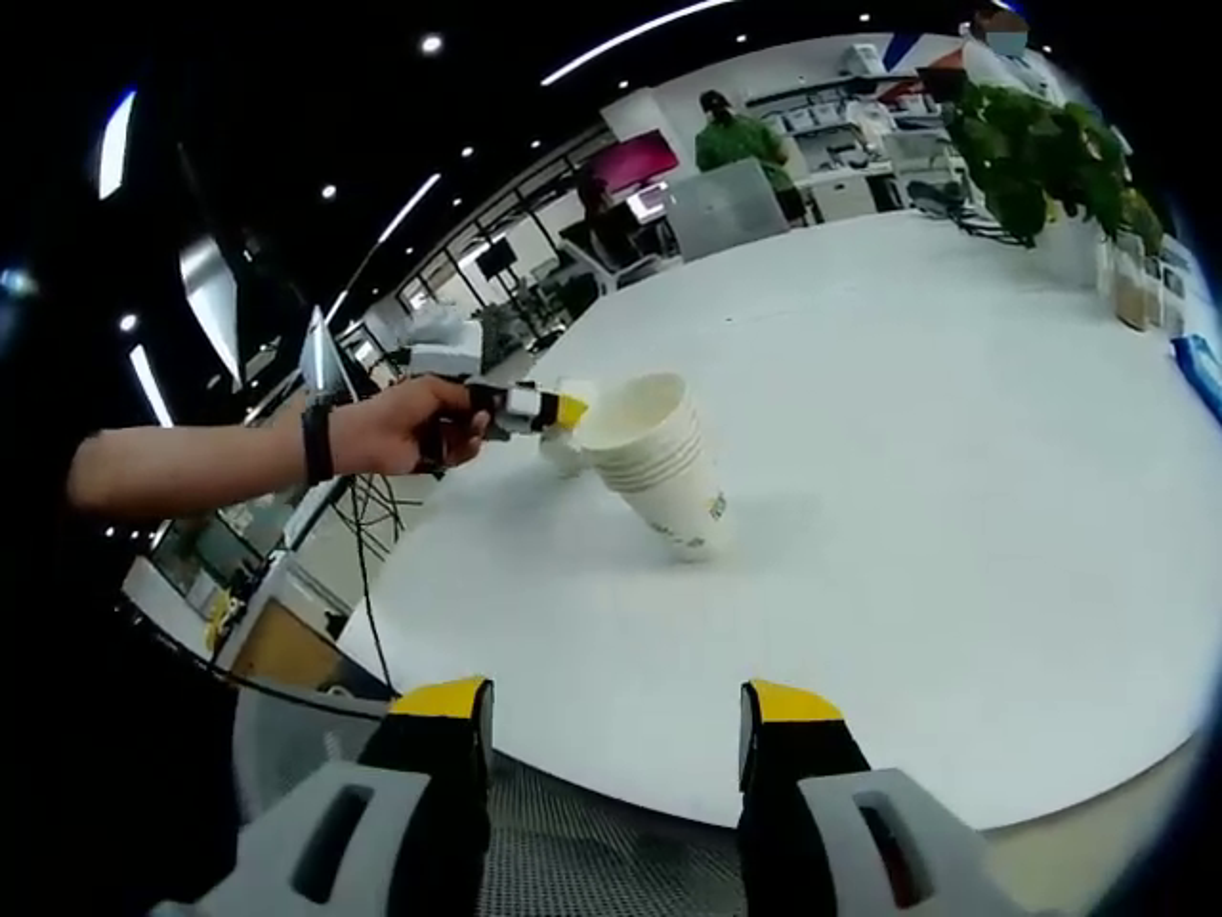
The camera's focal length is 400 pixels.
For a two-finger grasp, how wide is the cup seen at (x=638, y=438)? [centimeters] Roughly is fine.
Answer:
About 6 centimeters across.
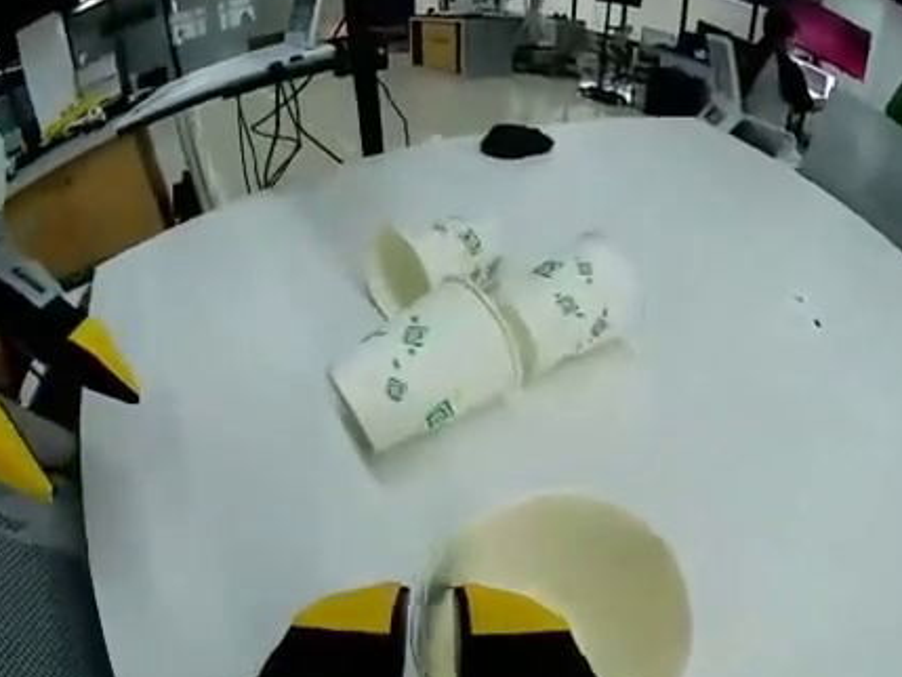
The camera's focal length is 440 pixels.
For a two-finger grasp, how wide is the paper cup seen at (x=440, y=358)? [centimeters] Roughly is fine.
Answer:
About 6 centimeters across.
